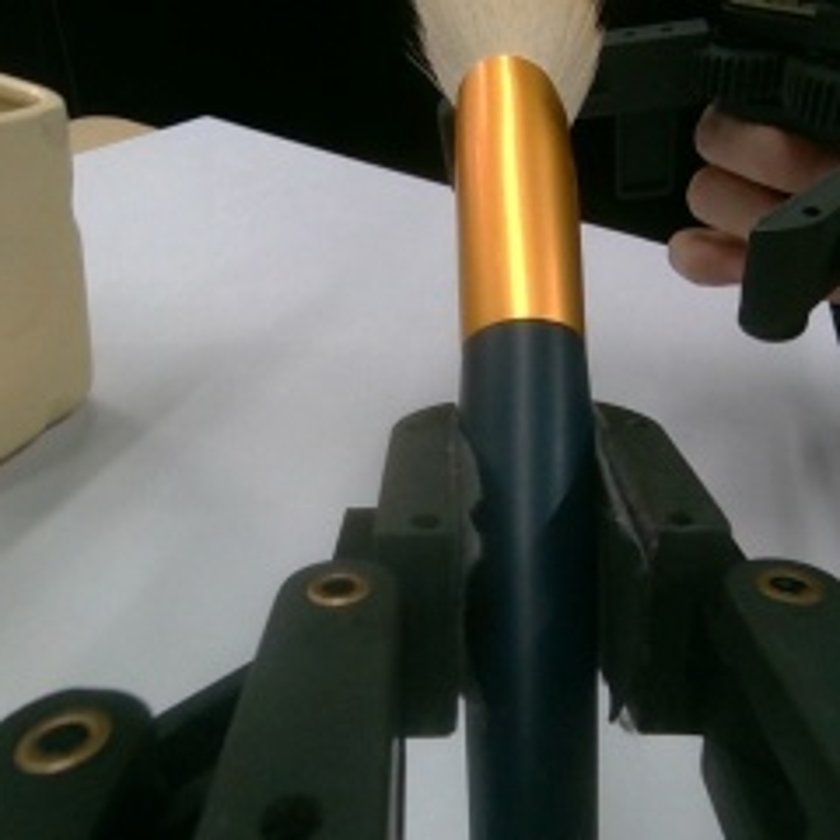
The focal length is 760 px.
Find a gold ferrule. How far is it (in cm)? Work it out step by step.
Pixel: (512, 145)
Opposite edges: (456, 198), (575, 193)
Apparent size = sqrt((575 - 456)**2 + (198 - 193)**2) = 119 px
Actual size ~ 1.5 cm
Depth = focal length * actual size / apparent size = 760 * 1.5 / 119 = 9.6 cm
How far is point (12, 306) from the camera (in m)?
0.222
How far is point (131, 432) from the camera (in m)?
0.273
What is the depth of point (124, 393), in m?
0.291
